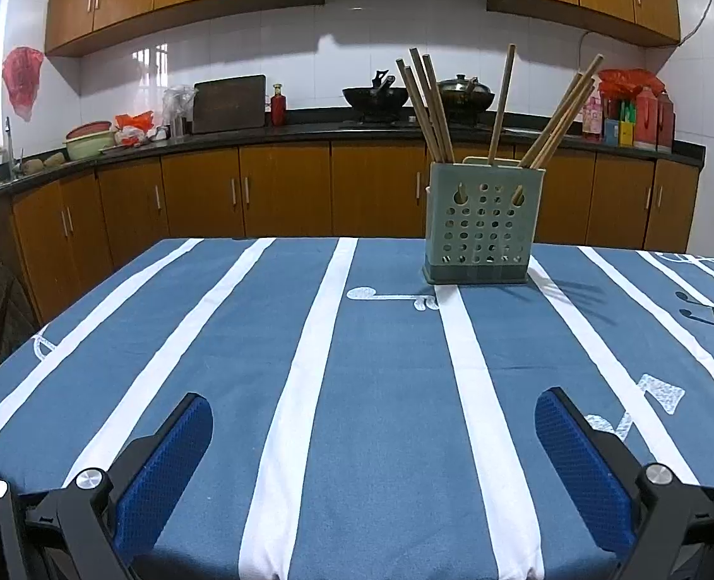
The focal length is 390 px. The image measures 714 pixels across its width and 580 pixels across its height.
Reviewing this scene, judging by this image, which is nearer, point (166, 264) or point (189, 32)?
point (166, 264)

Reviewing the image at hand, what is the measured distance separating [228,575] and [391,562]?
8.2 cm

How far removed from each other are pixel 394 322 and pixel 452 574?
0.824 feet

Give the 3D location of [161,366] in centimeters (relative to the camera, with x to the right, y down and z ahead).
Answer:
(-17.0, 6.7, 30.4)

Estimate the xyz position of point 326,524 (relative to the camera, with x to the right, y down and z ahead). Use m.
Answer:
(-0.018, 0.125, 0.181)

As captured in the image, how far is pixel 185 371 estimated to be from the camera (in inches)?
11.82

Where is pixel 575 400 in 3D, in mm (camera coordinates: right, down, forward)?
(166, 86, 256)

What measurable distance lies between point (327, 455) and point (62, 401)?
23.1 centimetres

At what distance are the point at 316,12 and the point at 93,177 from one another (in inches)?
55.92

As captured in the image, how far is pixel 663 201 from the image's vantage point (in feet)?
4.889

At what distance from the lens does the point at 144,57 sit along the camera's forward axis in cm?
176.7

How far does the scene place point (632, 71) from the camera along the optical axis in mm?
1600

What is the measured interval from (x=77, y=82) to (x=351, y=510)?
9.269 ft

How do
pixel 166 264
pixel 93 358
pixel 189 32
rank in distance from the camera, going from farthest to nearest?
pixel 189 32
pixel 166 264
pixel 93 358

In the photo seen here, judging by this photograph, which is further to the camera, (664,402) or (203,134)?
(203,134)

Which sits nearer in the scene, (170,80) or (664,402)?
(664,402)

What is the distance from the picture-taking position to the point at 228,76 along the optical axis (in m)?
1.841

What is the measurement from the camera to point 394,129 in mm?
1453

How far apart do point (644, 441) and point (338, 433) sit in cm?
22.0

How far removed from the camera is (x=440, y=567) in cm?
15.4

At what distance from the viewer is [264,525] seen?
178mm

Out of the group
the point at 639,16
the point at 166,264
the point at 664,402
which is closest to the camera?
the point at 664,402

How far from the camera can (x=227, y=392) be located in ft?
0.917
